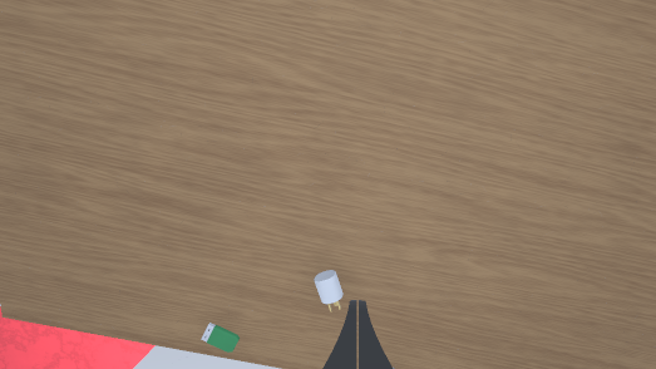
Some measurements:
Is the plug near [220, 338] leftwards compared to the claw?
Yes
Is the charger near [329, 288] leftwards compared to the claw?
Yes
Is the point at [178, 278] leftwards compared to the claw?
Yes
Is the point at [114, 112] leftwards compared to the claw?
Yes
